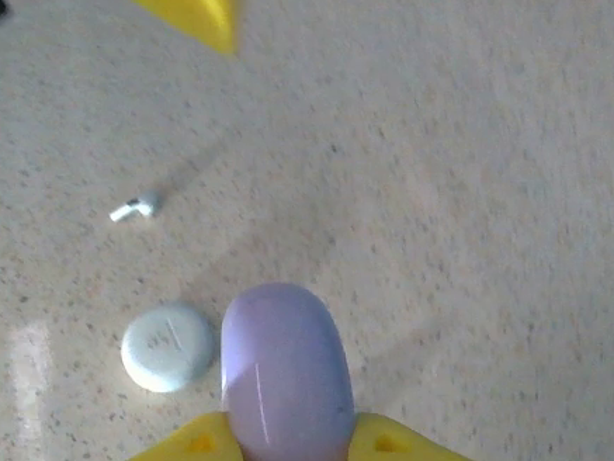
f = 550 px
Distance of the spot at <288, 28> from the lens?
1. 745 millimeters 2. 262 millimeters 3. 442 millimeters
3
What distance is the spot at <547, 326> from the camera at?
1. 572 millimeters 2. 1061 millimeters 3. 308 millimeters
3
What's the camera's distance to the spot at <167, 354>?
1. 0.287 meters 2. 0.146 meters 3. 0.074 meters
1
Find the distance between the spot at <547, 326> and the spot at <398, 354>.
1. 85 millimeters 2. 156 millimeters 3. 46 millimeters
1
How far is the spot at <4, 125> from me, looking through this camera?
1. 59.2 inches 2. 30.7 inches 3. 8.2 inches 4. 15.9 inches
4
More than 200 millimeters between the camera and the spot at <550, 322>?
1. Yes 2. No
1
